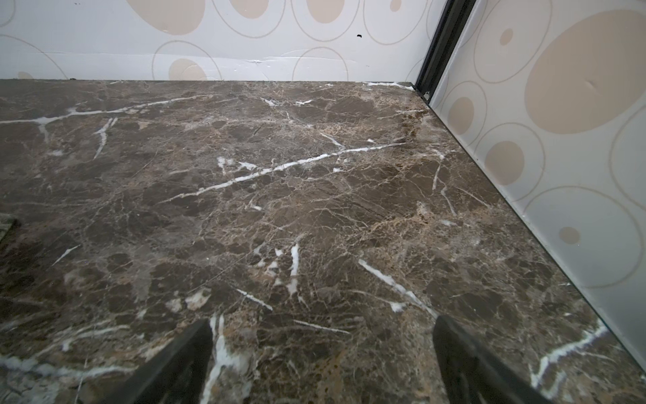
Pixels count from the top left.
How distant is the spot at pixel 232,365 from the spot at pixel 461,268 in cm?
Close to 18.7 cm.
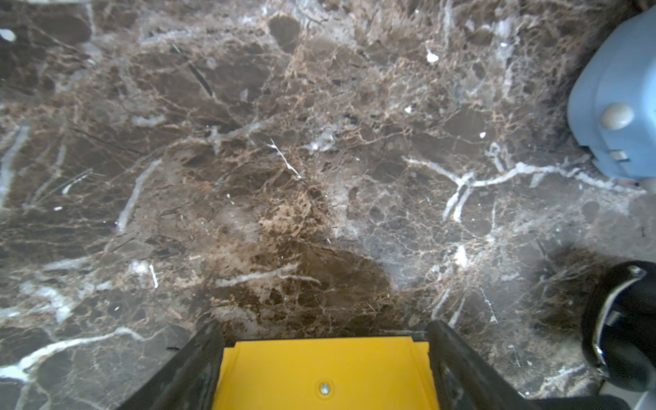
How distant is the spot at pixel 135,370 from the spot at pixel 506,114 in cm?
Close to 27.0 cm.
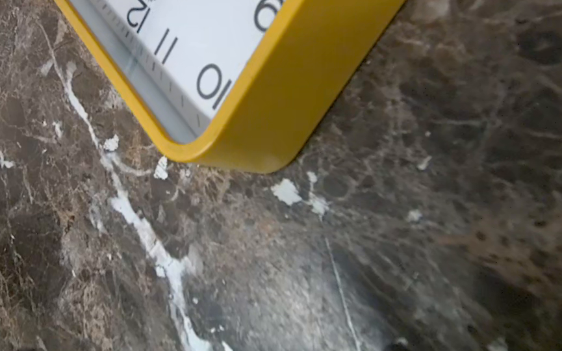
How distant is the spot at pixel 186,195 from the spot at pixel 218,270 in cm?
Close to 3.1 cm.
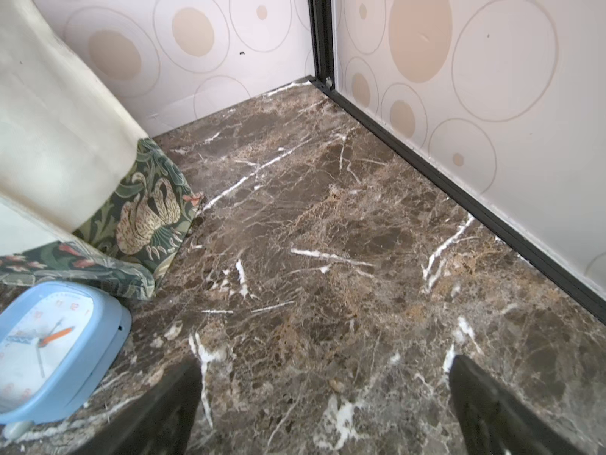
How distant is the spot at pixel 359,36 from the spot at pixel 114,123 in cm?
Close to 37.0 cm.
